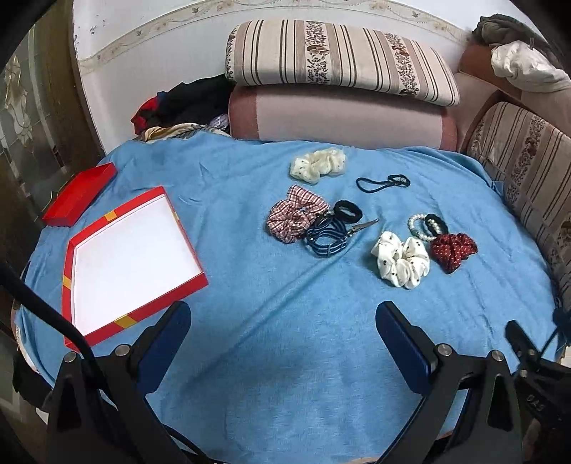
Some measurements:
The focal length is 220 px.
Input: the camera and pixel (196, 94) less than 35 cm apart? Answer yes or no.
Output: No
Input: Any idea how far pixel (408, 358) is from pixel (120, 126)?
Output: approx 138.7 cm
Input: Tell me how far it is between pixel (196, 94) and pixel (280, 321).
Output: Roughly 79.3 cm.
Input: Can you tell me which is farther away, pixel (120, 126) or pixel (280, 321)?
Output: Pixel (120, 126) is further away.
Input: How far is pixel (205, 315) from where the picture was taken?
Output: I'd estimate 25.5 cm.
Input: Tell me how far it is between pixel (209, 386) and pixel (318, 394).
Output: 12.1 cm
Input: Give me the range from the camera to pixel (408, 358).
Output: 6.8 cm from the camera.
